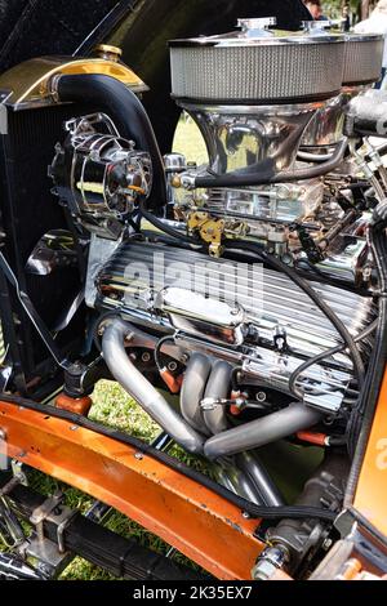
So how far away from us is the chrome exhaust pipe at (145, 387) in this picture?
1.64 metres.

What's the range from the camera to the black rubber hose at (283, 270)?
1.55 metres.

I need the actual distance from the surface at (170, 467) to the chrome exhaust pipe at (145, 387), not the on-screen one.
0.16 metres.

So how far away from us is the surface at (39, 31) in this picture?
1.70 metres.

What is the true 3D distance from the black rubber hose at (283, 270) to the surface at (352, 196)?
0.34 metres.

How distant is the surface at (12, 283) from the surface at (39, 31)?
0.45 metres.

